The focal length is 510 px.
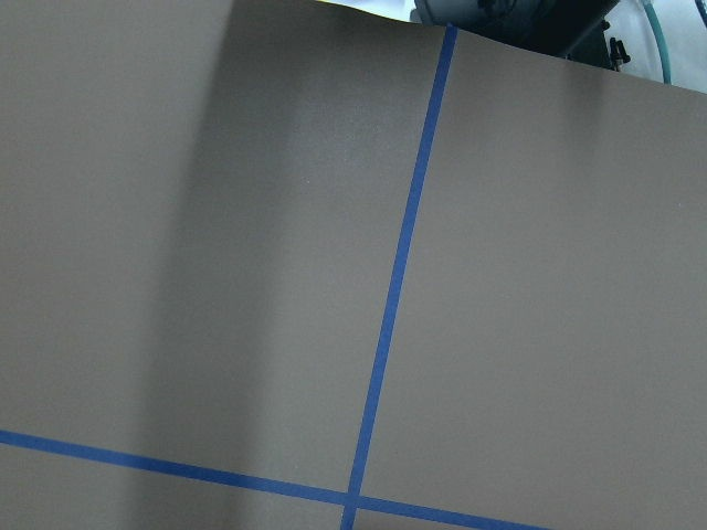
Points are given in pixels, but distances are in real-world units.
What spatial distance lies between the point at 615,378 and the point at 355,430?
226 mm

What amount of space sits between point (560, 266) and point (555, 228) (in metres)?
0.03

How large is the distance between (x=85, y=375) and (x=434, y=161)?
333mm

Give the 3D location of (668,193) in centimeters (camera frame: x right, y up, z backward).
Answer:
(27.6, 6.1, -44.6)

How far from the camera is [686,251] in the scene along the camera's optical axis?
1.457ft

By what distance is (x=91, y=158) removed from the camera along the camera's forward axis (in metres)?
0.41

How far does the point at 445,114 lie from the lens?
43.5cm

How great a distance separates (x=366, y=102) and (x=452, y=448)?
299 mm

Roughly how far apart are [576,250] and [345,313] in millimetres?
205

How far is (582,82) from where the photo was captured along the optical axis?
17.53 inches

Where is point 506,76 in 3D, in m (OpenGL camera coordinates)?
(0.132, 0.161, -0.441)

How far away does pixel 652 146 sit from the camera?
44.7 cm

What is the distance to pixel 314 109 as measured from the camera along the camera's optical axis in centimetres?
42.7

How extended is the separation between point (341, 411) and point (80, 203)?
0.27 m

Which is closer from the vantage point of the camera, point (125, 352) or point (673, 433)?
point (125, 352)

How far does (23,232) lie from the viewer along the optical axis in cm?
40.5

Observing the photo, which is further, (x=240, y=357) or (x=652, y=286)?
(x=652, y=286)

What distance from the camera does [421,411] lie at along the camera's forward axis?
1.381ft

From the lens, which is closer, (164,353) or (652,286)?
(164,353)

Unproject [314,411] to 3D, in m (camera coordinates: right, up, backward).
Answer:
(-0.032, -0.121, -0.414)

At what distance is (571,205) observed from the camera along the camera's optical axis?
0.44 meters
